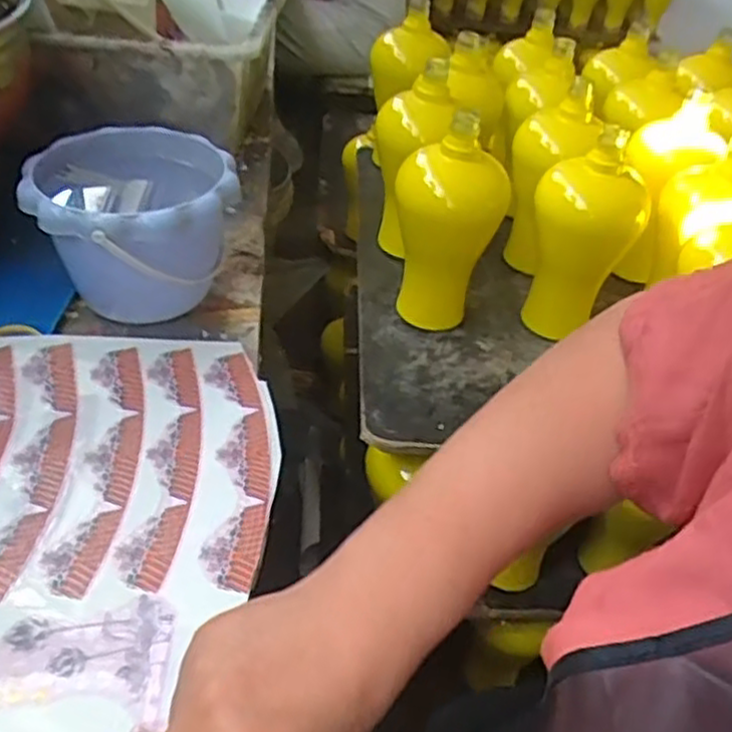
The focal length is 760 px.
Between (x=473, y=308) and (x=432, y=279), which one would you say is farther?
(x=473, y=308)

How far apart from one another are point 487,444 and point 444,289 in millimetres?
378

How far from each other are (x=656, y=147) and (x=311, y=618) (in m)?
0.64

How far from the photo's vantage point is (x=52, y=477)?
0.49 metres

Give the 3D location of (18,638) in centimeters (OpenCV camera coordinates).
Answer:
(-17.9, 14.0, 39.3)

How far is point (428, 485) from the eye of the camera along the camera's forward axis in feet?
1.18

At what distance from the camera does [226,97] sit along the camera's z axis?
751 mm

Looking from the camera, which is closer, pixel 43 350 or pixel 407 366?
pixel 43 350

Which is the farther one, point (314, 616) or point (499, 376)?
point (499, 376)

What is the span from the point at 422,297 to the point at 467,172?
135 mm

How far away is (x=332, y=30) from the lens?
70.22 inches

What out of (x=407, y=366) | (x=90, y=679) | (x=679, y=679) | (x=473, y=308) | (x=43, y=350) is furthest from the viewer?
(x=473, y=308)

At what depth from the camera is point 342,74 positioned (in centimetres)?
193.1

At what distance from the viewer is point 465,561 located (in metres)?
0.34

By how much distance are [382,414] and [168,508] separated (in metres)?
0.23

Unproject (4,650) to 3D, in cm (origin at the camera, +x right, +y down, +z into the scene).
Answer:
(-18.2, 14.3, 38.5)

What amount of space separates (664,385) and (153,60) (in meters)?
0.59

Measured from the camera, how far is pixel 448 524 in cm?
34.7

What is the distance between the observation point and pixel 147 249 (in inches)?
20.85

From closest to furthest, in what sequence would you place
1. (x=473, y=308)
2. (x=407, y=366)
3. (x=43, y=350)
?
(x=43, y=350), (x=407, y=366), (x=473, y=308)

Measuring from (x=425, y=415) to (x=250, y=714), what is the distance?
0.39 metres

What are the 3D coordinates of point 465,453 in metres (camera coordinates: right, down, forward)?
(0.048, 0.042, 0.367)

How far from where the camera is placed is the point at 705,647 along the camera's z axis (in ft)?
0.70
